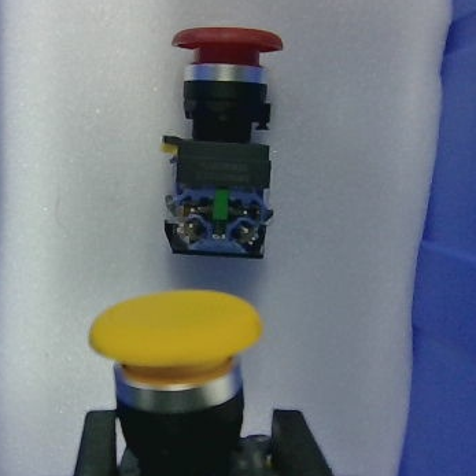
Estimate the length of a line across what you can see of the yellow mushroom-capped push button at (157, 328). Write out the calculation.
Real size ~ 3.8 cm
Edges: (93, 326), (261, 333)
Apparent size = sqrt((261 - 93)**2 + (333 - 326)**2) = 168 px
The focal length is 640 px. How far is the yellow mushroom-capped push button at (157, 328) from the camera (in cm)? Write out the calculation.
Depth = focal length * real size / apparent size = 640 * 3.8 / 168 = 14.5 cm
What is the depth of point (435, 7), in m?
0.239
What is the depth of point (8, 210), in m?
0.249
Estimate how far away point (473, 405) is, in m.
0.207
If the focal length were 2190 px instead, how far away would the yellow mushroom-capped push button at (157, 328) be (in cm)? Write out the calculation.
Depth = focal length * real size / apparent size = 2190 * 3.8 / 168 = 49.5 cm
